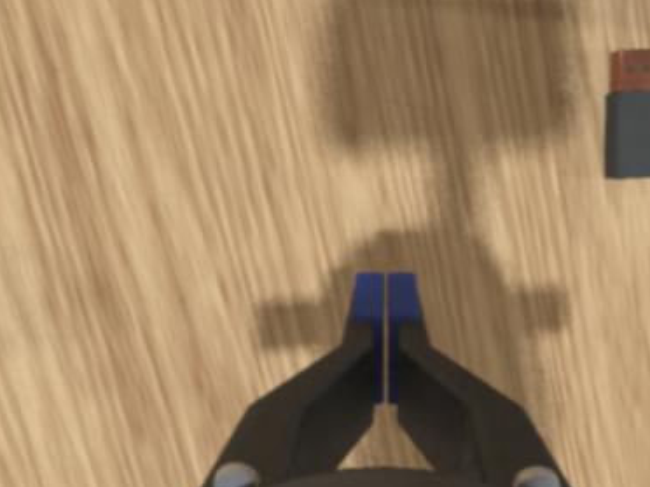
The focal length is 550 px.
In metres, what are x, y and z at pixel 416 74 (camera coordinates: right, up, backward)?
(0.027, 0.049, -0.155)

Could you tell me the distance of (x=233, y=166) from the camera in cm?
15.7

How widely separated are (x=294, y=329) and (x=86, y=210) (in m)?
0.067

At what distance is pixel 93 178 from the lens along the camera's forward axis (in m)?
0.155

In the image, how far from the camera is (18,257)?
0.158 meters

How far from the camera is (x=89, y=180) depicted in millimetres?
155

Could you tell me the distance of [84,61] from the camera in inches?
5.91

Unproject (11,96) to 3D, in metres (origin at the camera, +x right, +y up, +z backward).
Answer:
(-0.082, 0.039, -0.151)

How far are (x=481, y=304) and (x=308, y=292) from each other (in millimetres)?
54

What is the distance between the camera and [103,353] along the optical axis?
163mm

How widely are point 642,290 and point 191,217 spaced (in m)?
0.142

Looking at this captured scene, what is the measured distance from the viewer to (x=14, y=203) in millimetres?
155

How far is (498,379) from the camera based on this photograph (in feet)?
0.564
